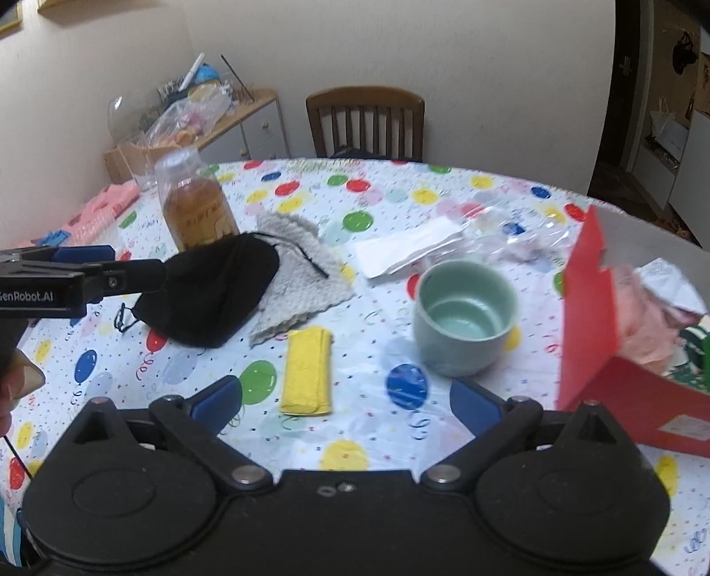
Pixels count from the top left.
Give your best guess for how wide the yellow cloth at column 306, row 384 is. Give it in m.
Looks like 0.039 m.
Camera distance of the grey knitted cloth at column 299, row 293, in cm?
34.3 cm or so.
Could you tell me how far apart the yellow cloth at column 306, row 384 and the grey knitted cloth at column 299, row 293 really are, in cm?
I'd say 10.6 cm.
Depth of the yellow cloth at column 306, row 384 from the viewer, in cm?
The depth is 27.5 cm.
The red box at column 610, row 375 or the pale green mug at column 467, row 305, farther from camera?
The pale green mug sits farther back.
